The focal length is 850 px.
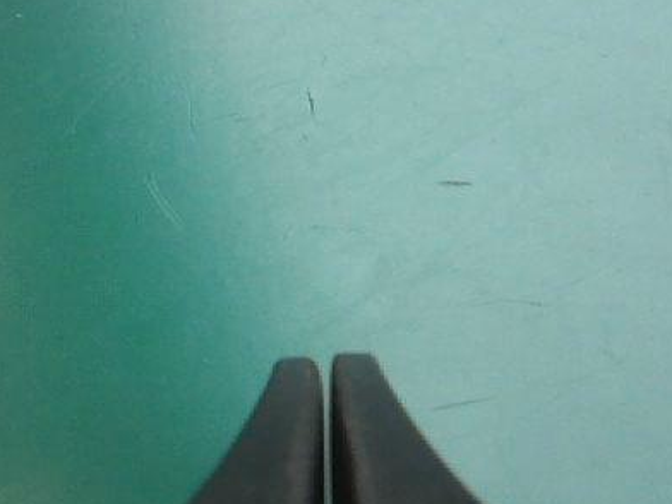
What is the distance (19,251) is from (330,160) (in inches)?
3.69

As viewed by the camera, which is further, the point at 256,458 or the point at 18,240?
the point at 18,240

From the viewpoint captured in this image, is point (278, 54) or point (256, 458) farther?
point (278, 54)

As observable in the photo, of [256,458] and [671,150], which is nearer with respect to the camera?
[256,458]

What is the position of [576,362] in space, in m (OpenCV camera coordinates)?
(0.066, 0.030, 0.239)

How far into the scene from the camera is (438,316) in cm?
24.1

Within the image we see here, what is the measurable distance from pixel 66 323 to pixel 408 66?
0.13 metres

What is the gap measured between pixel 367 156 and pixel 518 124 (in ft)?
0.16

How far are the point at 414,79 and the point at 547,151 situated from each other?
0.154 feet

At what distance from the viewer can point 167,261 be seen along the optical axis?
0.24 m

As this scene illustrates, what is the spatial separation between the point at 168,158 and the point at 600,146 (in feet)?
0.43

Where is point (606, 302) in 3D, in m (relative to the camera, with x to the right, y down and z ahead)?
(0.076, 0.014, 0.245)

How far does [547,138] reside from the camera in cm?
26.1

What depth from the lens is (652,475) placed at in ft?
0.76

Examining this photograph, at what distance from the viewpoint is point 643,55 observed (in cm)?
27.2

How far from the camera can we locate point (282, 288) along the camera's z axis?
24.2 centimetres

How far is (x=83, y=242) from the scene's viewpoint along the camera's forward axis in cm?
24.4

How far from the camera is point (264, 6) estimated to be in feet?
0.89

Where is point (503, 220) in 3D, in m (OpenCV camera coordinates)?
(0.049, -0.009, 0.251)

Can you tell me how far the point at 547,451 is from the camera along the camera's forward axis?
231 mm

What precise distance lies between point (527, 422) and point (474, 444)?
0.052ft
